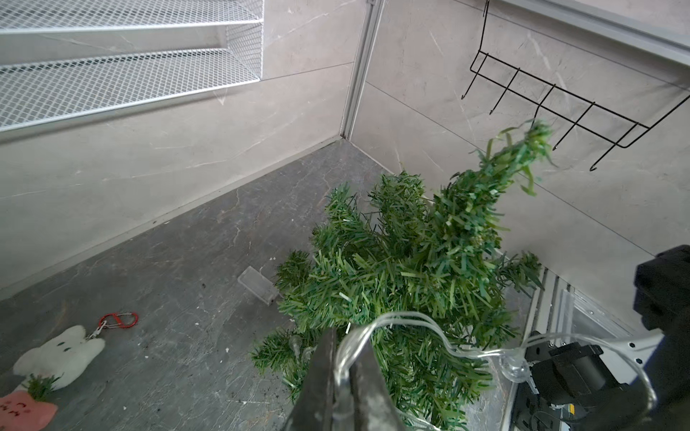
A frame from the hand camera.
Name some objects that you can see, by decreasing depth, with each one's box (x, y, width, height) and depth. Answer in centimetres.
clear plastic piece: [238, 266, 41, 39]; 46.9 cm
white metal mesh shelf: [0, 48, 260, 83]; 41.8 cm
green artificial christmas tree: [252, 121, 299, 308]; 14.5 cm

